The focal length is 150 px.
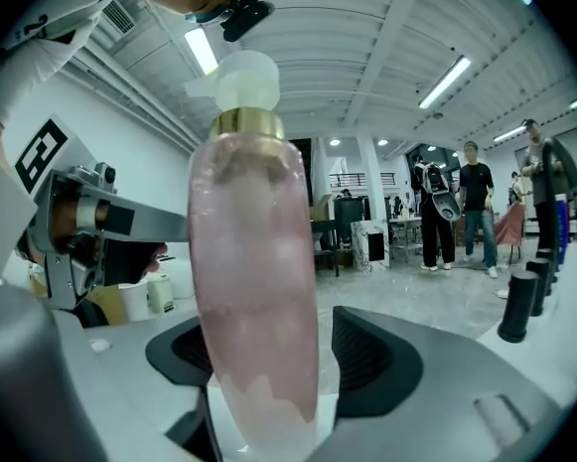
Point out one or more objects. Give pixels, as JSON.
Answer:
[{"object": "bottle", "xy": [254, 283]}]

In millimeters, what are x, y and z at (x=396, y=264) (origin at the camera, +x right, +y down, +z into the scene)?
(1768, 536, 2126)

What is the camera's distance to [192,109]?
175.3 cm

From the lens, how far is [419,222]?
2.314 meters

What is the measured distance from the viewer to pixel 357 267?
7.434ft

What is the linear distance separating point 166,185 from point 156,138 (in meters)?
0.795

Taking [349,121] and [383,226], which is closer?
[383,226]

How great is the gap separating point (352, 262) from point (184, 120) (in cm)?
367.0

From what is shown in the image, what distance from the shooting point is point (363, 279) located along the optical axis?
1.758 meters

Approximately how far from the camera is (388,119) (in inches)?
91.75

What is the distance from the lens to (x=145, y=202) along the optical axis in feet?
5.272

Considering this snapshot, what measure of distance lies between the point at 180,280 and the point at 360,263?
2506mm

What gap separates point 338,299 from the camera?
1.358m

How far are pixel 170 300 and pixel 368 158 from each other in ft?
12.065

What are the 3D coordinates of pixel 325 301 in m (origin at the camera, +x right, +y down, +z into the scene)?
(0.361, 0.685, 1.360)

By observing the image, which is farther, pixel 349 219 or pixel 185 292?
pixel 349 219

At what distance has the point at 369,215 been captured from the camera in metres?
2.888

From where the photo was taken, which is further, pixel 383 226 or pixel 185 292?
pixel 383 226
